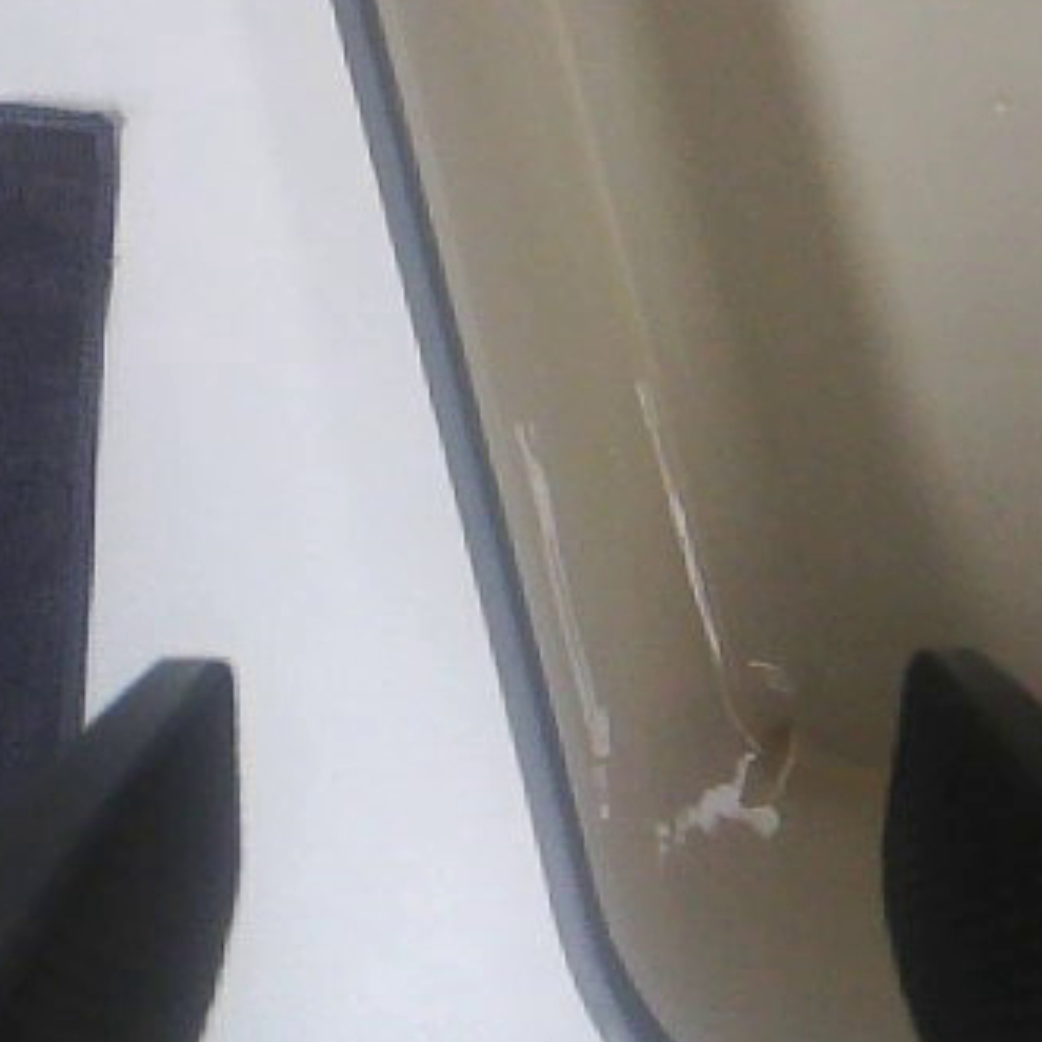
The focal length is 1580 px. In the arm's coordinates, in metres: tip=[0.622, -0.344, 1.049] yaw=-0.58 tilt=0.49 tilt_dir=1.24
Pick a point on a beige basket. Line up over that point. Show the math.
Beige basket: pixel (970, 225)
Spot straight below the gripper: (674, 601)
Offset right in the picture ≈ 0.074 m
Offset up in the picture ≈ 0.093 m
Picture right, in the arm's axes = (cos(yaw), sin(yaw)) = (cos(-0.58), sin(-0.58)) = (0.836, -0.548)
Picture up, in the arm's axes = (-sin(yaw), cos(yaw)) = (0.548, 0.836)
Move = offset right × picture right + offset up × picture up = 0.074 × (0.836, -0.548) + 0.093 × (0.548, 0.836) = (0.113, 0.037) m
New position = tip + move = (0.622, -0.344) + (0.113, 0.037) = (0.735, -0.307) m
Length of the move = √(0.113² + 0.037²) = 0.119 m
Lined up before the move (within 0.02 m)? 0.119 ≥ 0.02, so no
